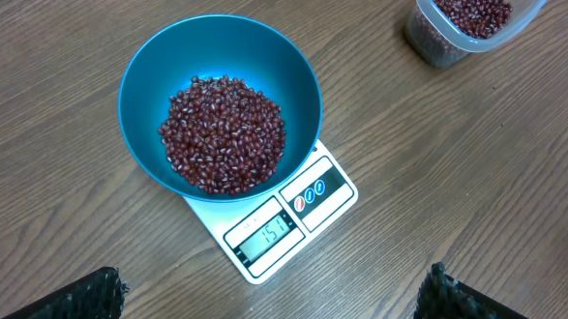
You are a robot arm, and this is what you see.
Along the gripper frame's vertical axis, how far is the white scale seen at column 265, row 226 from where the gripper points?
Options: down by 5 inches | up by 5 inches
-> down by 5 inches
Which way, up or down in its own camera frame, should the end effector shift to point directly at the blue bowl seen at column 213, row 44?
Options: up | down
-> up
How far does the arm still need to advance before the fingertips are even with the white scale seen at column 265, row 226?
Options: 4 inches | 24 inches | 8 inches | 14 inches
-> 8 inches
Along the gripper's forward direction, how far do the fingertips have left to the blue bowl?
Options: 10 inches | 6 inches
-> 10 inches
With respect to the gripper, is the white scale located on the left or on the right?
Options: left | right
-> left
